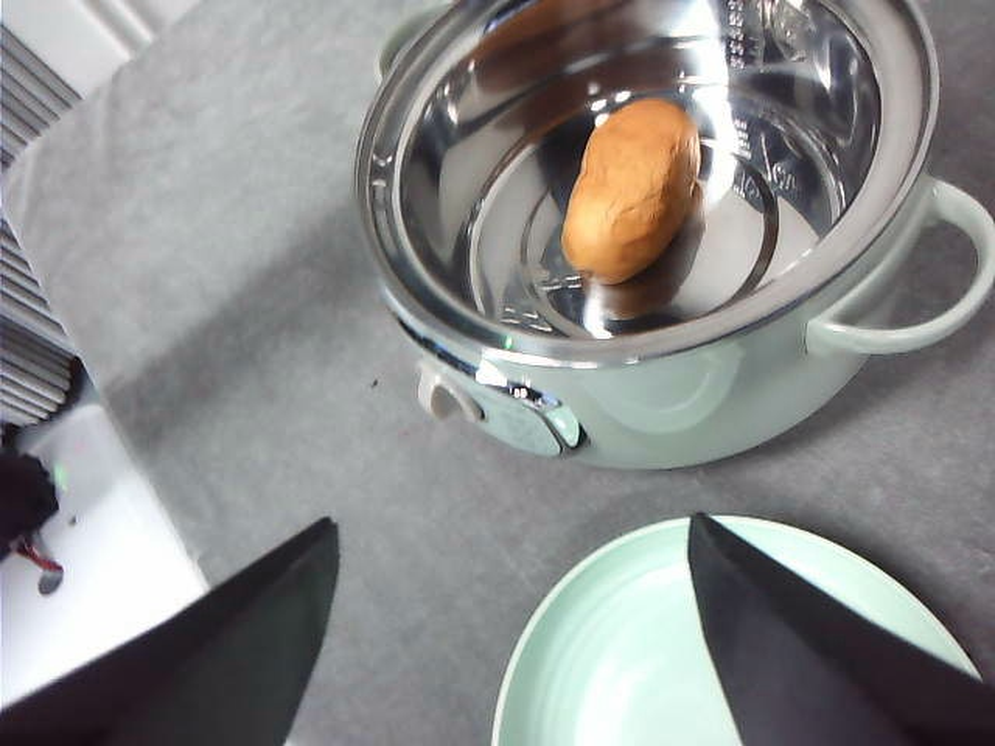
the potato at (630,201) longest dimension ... 3.5 inches
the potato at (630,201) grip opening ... 2.2 inches
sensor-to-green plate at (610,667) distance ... 13.0 inches
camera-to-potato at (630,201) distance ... 12.5 inches
